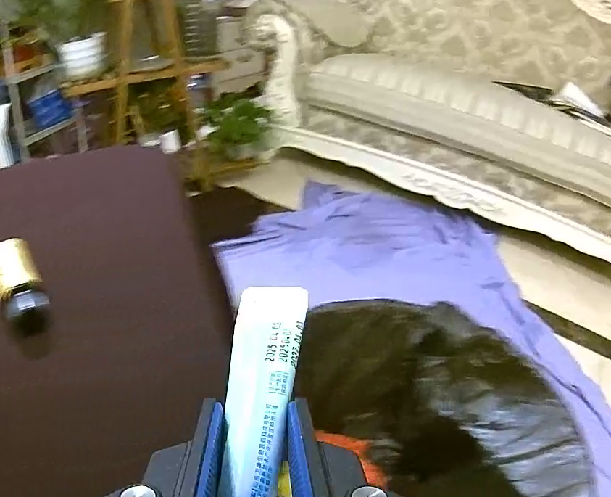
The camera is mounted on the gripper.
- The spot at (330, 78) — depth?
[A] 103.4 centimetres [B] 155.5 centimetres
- [B] 155.5 centimetres
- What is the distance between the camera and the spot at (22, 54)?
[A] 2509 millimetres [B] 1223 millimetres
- [B] 1223 millimetres
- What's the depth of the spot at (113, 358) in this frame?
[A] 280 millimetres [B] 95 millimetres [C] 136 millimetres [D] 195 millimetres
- [D] 195 millimetres
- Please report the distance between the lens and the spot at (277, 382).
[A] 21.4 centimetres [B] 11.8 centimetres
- [B] 11.8 centimetres
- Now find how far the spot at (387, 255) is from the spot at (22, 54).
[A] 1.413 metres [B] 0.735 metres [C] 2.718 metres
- [A] 1.413 metres
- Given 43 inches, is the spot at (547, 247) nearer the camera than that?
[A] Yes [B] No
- [B] No
